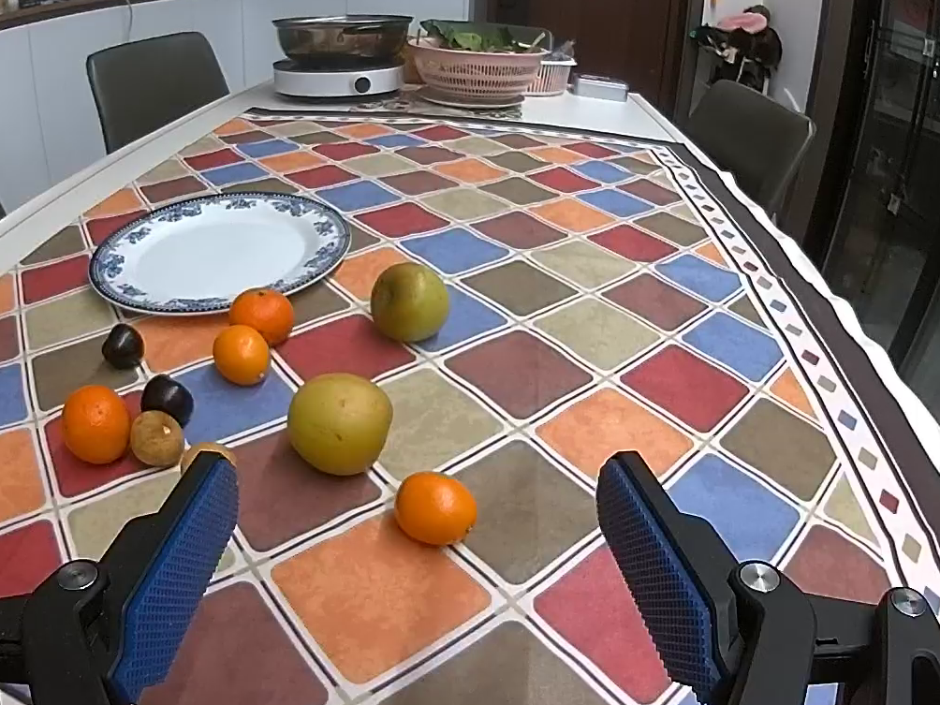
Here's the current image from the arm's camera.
> the orange located at (x=433, y=506) how wide
0.034 m.
> How far is the orange located at (x=433, y=506) from the blue-and-white plate located at (x=187, y=257)?
0.320 m.
> What's the range from the camera to the orange located at (x=433, y=506)?
0.224 m.
> Compute the depth of the blue-and-white plate located at (x=187, y=257) in camera coordinates.
0.448 m.
